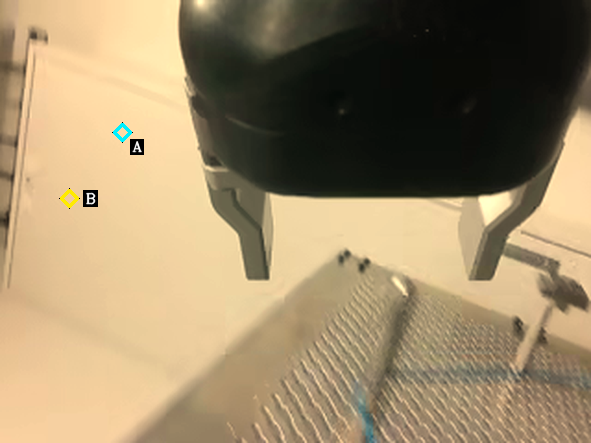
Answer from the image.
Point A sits 1.43 metres from the camera.
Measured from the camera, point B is 1.54 metres away.
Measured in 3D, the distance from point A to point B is 0.26 metres.
